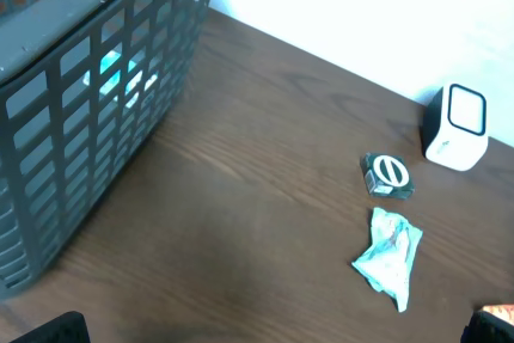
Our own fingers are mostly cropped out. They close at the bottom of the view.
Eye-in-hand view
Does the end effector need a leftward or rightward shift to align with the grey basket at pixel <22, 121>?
Easy: left.
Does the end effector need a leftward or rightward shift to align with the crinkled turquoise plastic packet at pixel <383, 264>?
Easy: right.
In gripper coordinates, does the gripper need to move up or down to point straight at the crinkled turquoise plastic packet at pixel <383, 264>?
The gripper should go down.
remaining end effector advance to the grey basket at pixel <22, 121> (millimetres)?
I'd say 106 mm.
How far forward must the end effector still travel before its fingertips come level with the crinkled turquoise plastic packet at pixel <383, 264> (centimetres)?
About 29.5 cm.
